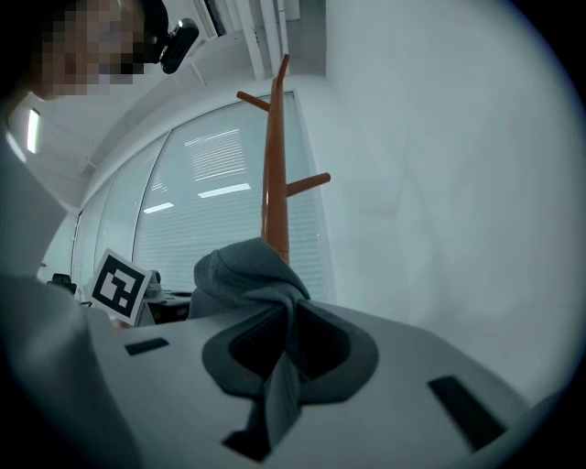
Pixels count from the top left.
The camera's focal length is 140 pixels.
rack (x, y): (275, 165)
